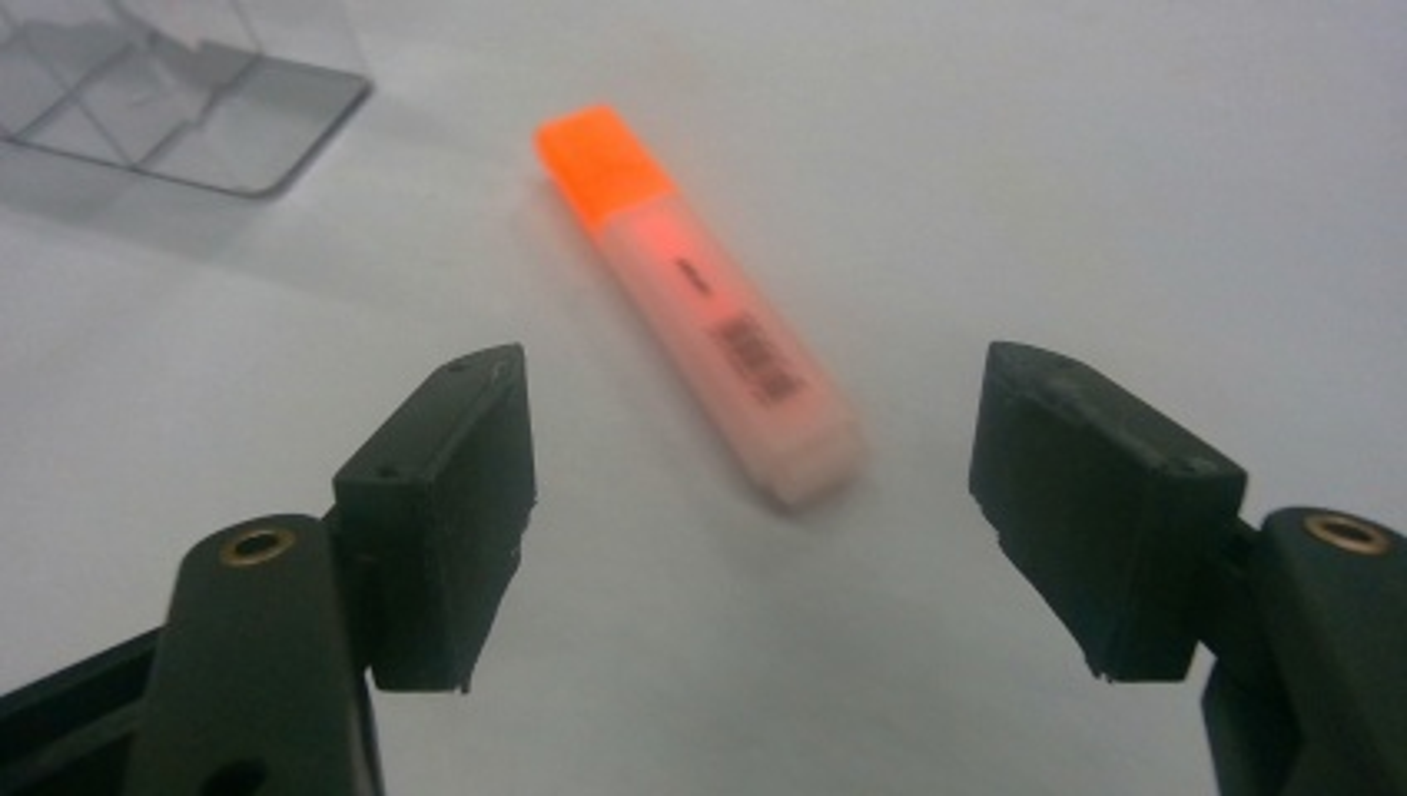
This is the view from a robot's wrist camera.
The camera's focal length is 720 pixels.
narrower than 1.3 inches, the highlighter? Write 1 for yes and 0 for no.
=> 1
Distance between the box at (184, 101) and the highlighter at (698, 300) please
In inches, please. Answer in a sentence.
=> I'd say 5 inches.
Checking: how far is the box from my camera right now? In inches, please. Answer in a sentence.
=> Its depth is about 7 inches.
